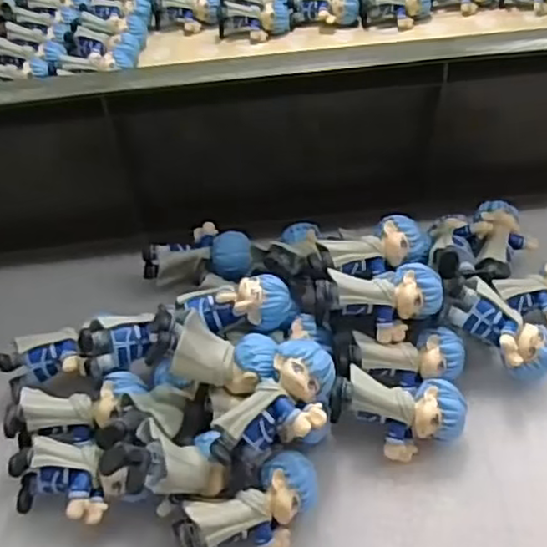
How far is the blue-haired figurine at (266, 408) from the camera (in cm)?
28.2
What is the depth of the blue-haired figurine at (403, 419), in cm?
30.7
